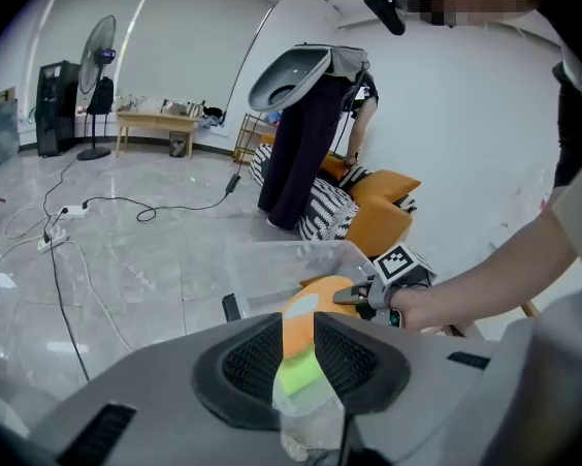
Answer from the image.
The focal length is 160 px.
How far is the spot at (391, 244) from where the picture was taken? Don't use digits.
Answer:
one hundred ten centimetres
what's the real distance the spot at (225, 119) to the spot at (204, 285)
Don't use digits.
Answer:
two hundred thirty-nine centimetres
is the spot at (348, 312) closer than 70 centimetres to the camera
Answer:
yes
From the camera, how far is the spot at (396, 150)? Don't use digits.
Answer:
one hundred twelve centimetres
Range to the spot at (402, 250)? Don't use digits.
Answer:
twenty-four centimetres
